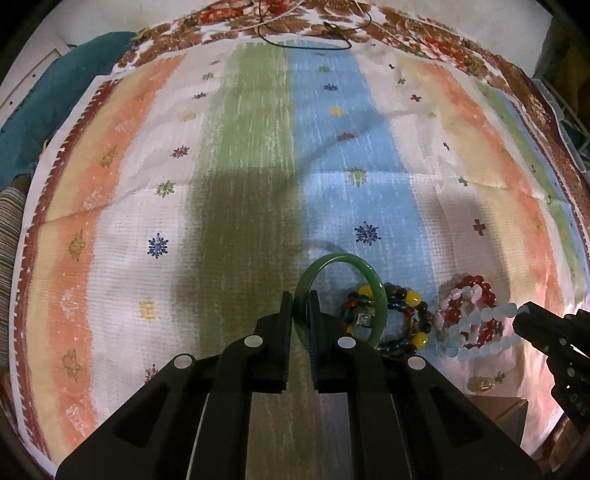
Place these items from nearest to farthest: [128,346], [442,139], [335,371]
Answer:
[335,371]
[128,346]
[442,139]

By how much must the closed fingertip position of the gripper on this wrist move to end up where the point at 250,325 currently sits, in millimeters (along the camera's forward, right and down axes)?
(27, -35, 25)

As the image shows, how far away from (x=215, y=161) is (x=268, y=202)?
0.077m

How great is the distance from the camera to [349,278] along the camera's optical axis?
17.7 cm

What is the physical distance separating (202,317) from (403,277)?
16.7cm

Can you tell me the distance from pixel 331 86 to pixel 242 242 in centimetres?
26.1

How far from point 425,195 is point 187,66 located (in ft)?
1.495

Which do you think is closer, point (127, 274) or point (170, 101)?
point (127, 274)

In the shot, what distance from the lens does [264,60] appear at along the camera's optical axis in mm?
297

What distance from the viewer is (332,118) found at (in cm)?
24.2

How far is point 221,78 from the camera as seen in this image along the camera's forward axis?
27.2 centimetres

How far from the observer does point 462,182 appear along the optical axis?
0.705 feet

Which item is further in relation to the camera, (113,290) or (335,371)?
(113,290)

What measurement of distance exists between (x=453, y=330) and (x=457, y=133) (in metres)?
0.280

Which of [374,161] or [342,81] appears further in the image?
[342,81]

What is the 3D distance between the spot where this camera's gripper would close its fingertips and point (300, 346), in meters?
0.047

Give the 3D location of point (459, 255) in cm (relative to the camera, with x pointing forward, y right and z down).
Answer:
(18.4, 15.9, 1.1)

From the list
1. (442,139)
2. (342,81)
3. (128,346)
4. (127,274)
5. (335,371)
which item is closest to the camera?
(335,371)

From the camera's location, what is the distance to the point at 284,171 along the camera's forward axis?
21.0 cm

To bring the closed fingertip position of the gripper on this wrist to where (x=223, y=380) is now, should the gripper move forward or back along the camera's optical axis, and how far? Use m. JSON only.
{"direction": "back", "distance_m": 0.072}

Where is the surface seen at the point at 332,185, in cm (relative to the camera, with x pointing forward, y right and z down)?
(20.5, 3.2, -5.4)

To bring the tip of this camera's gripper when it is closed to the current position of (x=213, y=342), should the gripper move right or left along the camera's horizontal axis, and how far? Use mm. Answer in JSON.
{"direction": "left", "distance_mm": 64}

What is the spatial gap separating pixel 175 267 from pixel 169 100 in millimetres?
270

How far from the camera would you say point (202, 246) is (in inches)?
7.02

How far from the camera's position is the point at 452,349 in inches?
6.08

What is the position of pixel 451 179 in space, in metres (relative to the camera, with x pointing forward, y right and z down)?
(0.215, 0.179, -0.075)

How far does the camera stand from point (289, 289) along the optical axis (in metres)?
0.171
